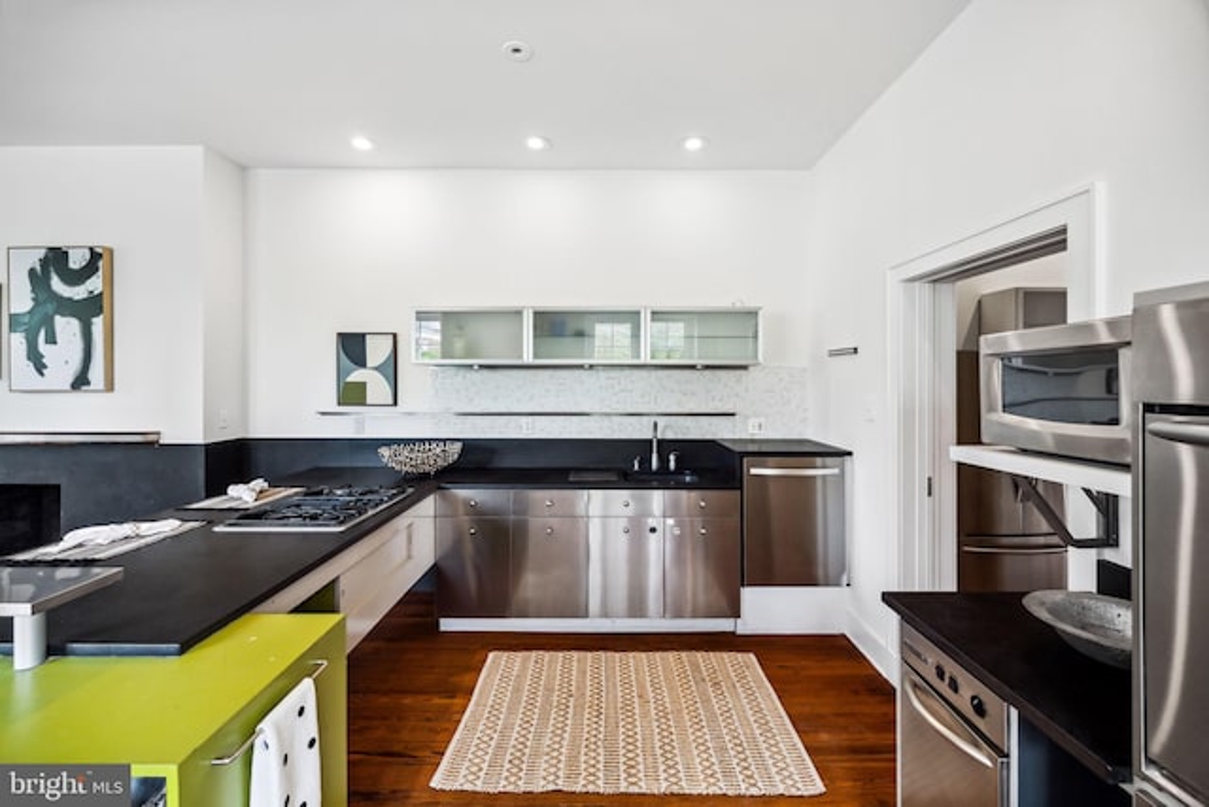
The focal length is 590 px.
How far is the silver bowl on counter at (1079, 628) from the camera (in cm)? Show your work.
Edges: (1022, 605), (1132, 631)
Actual span: about 24.3 cm
Span in the image = sqrt((1132 - 1022)^2 + (631 - 605)^2) = 113 px
Depth = focal length * actual span / span in the image = 590 * 24.3 / 113 = 126.9 cm
